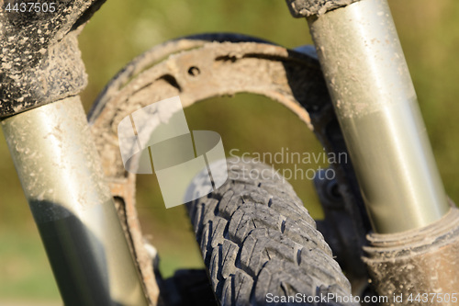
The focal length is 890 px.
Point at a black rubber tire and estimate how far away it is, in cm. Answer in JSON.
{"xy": [263, 242], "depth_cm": 43.1}
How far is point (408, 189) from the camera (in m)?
0.489
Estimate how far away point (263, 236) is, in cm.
43.5
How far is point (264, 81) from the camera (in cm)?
54.5
